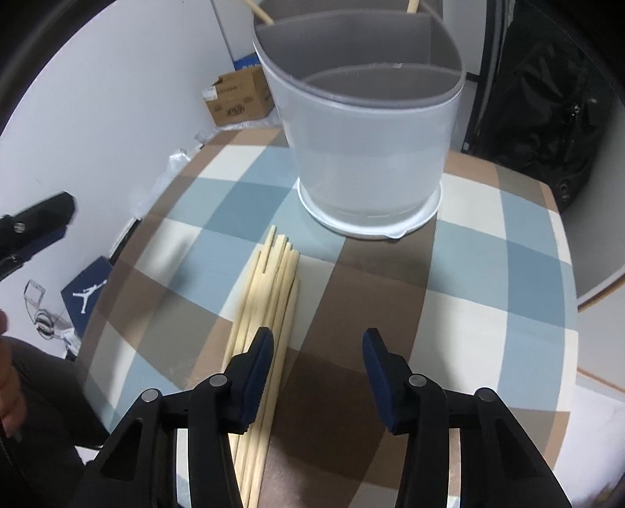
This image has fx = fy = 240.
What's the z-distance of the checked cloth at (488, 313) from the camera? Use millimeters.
Approximately 124 mm.
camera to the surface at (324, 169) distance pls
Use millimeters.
That's 118 mm.
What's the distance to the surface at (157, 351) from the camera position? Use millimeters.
143 mm.
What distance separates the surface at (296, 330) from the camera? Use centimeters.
I'd say 14.0 cm.
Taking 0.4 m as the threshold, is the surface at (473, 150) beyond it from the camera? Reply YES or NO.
YES
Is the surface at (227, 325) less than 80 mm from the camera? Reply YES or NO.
NO
